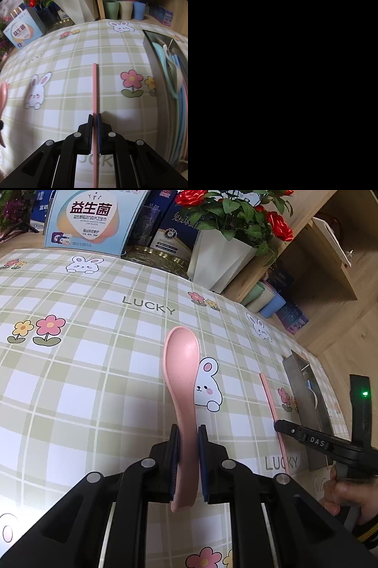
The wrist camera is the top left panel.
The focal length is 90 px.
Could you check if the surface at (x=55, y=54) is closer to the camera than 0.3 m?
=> yes
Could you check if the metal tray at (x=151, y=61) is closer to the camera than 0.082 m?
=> no
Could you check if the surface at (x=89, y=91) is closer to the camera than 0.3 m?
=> yes
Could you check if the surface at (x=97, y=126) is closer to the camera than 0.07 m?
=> no
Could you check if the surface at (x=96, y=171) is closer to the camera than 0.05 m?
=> no
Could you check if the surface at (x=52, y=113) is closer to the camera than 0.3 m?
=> yes
